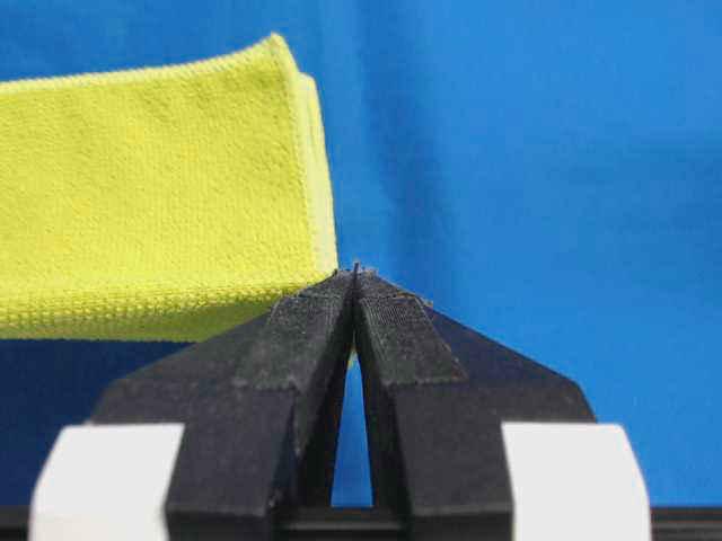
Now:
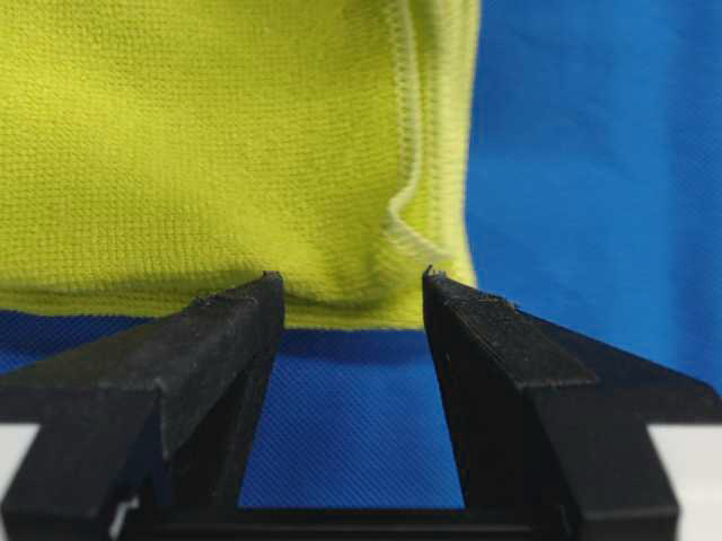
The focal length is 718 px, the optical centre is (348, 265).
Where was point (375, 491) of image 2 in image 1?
out of view
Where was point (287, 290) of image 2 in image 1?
moved
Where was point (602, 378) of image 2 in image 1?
on the gripper
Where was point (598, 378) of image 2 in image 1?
on the gripper
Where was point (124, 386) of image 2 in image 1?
on the gripper
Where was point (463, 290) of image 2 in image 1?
on the gripper
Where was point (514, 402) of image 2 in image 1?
on the gripper
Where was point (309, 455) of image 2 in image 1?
out of view
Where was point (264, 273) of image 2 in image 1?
moved
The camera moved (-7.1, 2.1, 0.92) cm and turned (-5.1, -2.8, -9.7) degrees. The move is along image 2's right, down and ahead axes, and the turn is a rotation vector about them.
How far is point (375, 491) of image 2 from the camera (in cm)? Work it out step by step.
Match in image 1: out of view, so can't triangulate
Estimated depth ≈ 16.7 cm
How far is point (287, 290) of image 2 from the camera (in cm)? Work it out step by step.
Match in image 1: it moved, so can't triangulate
Estimated depth ≈ 16.1 cm
